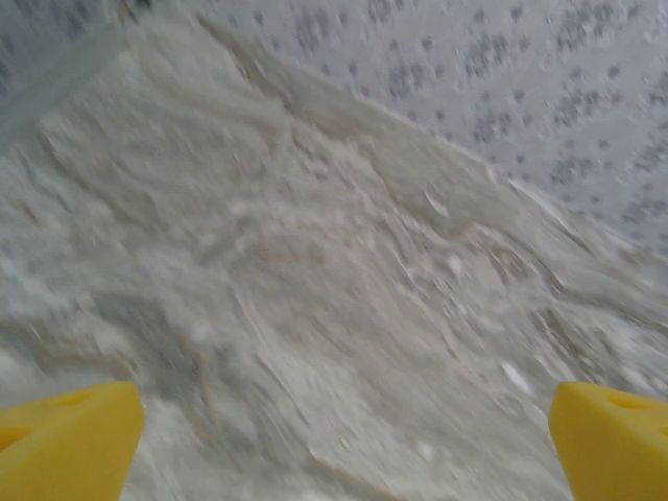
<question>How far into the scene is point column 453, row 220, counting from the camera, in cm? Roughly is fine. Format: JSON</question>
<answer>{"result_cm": 42}</answer>
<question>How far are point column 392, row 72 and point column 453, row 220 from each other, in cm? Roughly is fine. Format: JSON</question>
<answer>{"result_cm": 18}</answer>
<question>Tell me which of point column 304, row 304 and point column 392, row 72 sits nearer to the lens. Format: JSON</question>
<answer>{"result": "point column 304, row 304"}</answer>
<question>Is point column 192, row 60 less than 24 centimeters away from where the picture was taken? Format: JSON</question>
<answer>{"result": false}</answer>
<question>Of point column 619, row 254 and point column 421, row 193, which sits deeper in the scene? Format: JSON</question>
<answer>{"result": "point column 619, row 254"}</answer>
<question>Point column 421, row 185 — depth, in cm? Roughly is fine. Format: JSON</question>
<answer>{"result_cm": 43}</answer>
